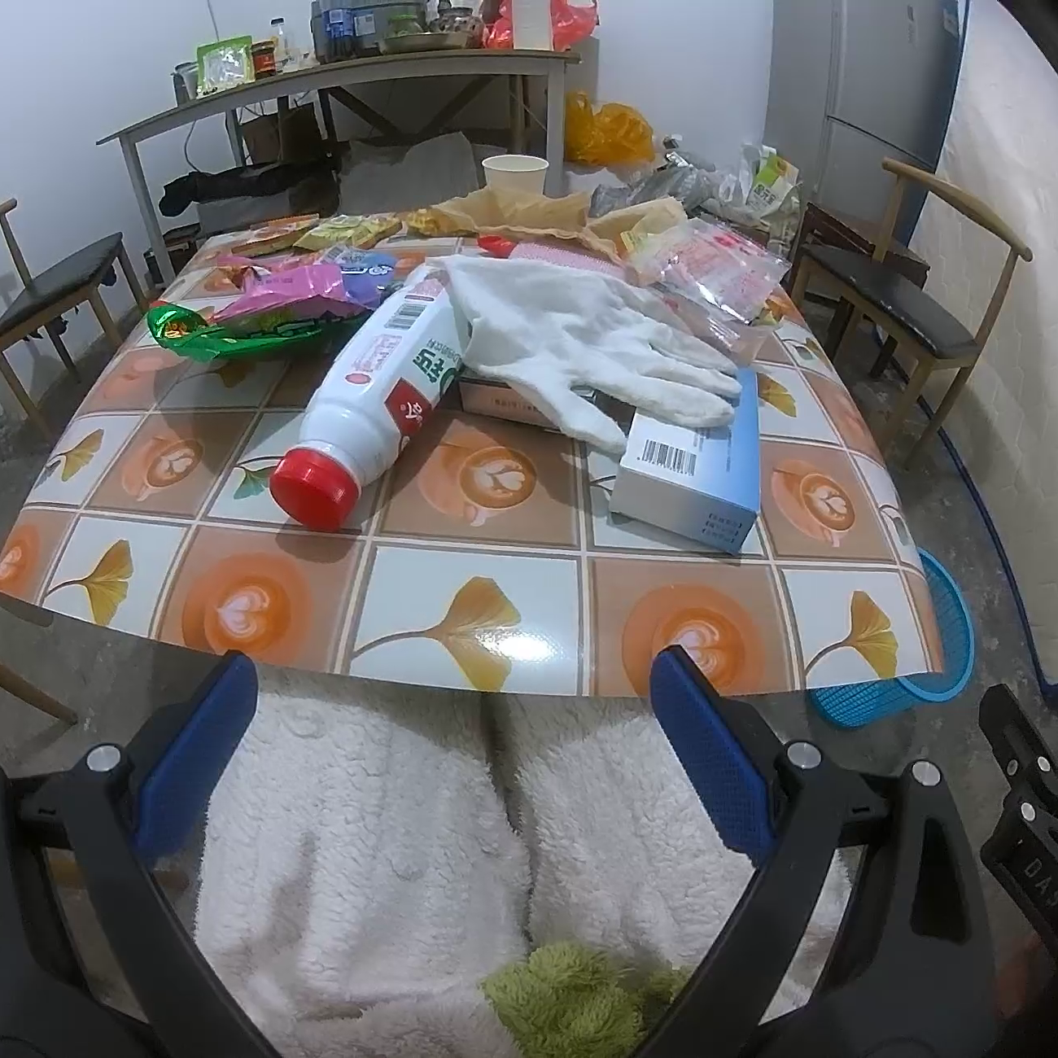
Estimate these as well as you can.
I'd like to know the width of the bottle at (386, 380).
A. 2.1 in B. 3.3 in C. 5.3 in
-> A
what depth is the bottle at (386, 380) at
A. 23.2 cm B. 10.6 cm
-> A
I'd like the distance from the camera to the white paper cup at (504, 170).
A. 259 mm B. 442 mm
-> B
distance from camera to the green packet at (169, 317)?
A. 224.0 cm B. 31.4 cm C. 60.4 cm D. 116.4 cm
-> B
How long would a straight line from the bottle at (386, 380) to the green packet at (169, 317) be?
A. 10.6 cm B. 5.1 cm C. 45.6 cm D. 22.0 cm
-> D
